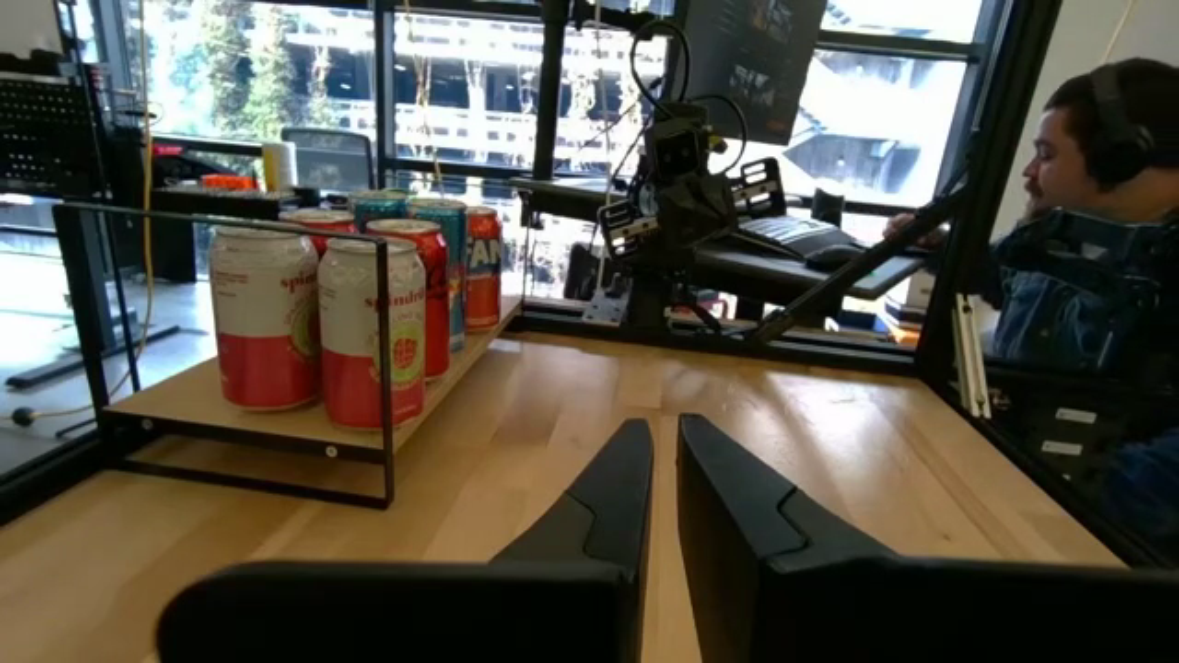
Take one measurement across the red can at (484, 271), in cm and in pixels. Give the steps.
True size ~ 12.3 cm
Endpoints: (484, 207), (484, 330)
Size in pixels = 330 - 207 = 123 px
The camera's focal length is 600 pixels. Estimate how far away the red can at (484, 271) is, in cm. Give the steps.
Distance = focal length * true size / size in pixels = 600 * 12.3 / 123 = 60.0 cm
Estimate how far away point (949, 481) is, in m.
0.501
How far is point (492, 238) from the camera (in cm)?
58.6
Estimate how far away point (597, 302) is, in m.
0.838
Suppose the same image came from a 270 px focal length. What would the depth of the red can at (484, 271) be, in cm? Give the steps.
Distance = focal length * true size / size in pixels = 270 * 12.3 / 123 = 27.0 cm
